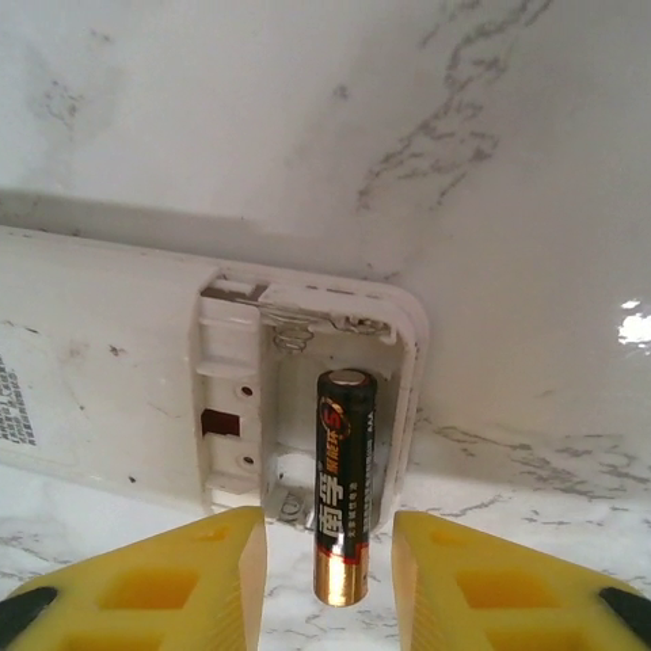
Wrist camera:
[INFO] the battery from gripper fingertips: 0.5 inches
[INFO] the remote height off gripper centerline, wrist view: 1.0 inches up
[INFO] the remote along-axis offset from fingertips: 0.5 inches
